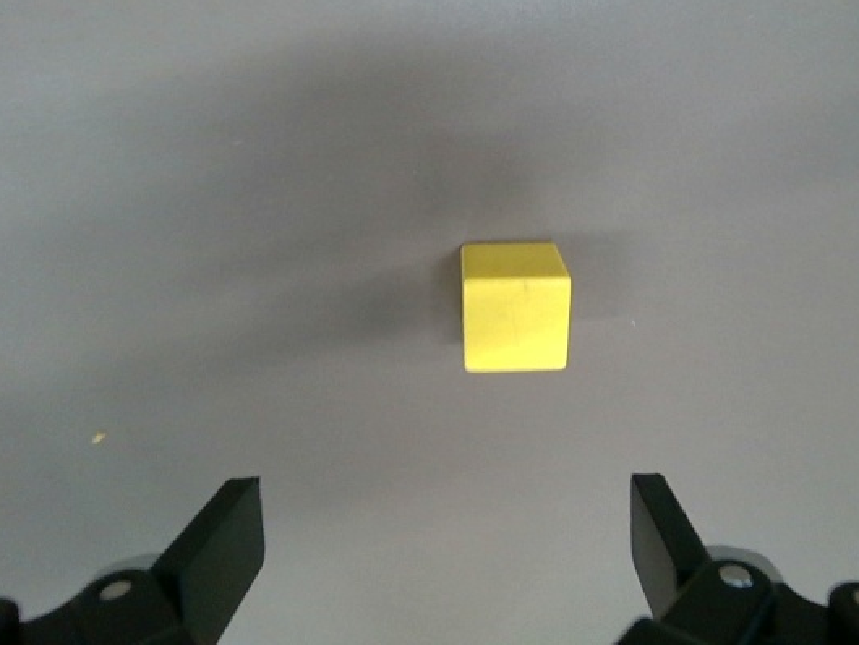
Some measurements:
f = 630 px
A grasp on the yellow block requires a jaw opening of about 4.9 centimeters.
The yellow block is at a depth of 28.7 centimeters.
